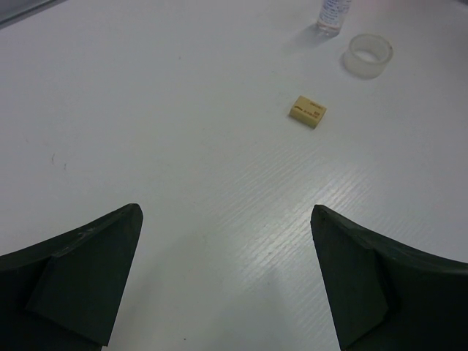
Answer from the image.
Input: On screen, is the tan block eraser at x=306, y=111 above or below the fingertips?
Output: Above
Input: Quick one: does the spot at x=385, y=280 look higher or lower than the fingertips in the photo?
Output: Lower
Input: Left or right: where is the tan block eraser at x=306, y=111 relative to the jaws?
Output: Right
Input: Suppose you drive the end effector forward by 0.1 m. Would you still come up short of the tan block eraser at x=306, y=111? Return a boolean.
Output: True
